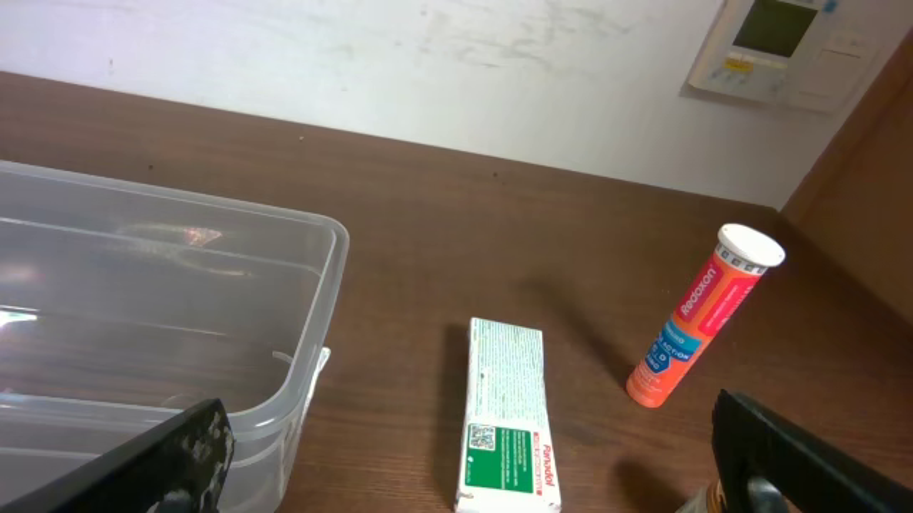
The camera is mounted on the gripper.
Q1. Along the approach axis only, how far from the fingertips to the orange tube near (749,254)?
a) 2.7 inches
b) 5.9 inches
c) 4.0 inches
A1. b

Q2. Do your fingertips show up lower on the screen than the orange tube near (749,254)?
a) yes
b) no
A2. a

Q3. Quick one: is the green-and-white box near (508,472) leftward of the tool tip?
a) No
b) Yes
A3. a

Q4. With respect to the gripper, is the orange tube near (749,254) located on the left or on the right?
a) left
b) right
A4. b

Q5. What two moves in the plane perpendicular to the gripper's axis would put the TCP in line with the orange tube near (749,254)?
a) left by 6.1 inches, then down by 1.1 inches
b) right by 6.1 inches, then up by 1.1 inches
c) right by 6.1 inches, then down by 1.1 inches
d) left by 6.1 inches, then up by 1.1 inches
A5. c

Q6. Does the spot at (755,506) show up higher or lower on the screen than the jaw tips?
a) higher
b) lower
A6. b

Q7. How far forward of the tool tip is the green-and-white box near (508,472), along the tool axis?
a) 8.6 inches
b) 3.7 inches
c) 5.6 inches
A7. b

